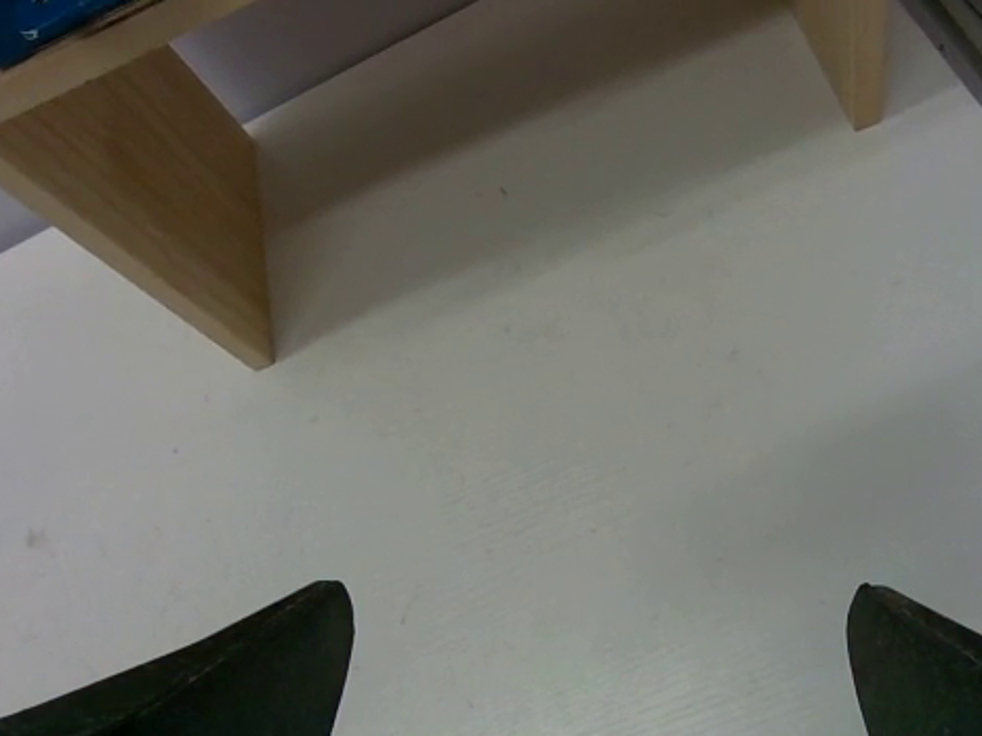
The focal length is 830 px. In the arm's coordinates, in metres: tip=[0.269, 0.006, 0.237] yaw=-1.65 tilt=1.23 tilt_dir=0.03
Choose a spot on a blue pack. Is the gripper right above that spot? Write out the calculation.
Blue pack: pixel (3, 24)
Where the gripper would land: (752, 702)
Gap right in the image ≈ -0.227 m
Gap up in the image ≈ 0.225 m
Image right, in the arm's axes = (cos(yaw), sin(yaw)) = (cos(-1.65), sin(-1.65)) = (-0.079, -0.997)
Image up, in the arm's axes = (-sin(yaw), cos(yaw)) = (0.997, -0.079)
Move = gap right × image right + gap up × image up = -0.227 × (-0.079, -0.997) + 0.225 × (0.997, -0.079) = (0.242, 0.209) m
New position = tip + move = (0.269, 0.006) + (0.242, 0.209) = (0.511, 0.215) m
Length of the move = √(0.242² + 0.209²) = 0.320 m
Lined up (within 0.02 m)? 0.320 ≥ 0.02, so no
